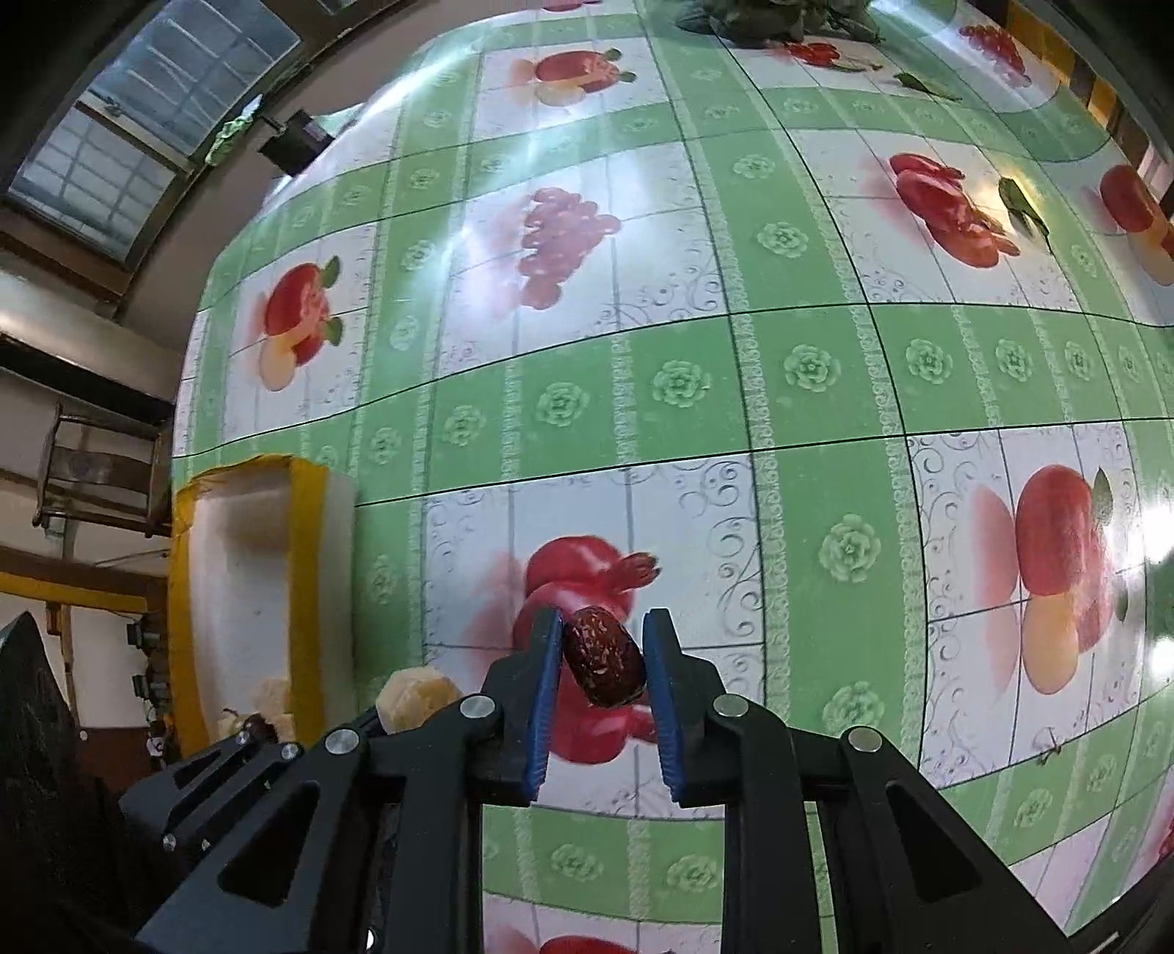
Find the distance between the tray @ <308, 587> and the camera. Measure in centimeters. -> 16.7 cm
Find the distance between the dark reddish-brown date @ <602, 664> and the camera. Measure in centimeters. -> 10.9 cm
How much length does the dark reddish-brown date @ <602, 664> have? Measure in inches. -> 1.1 in
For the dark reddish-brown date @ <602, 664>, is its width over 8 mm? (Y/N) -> Y
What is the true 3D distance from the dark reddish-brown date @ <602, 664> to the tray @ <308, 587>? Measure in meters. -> 0.142 m
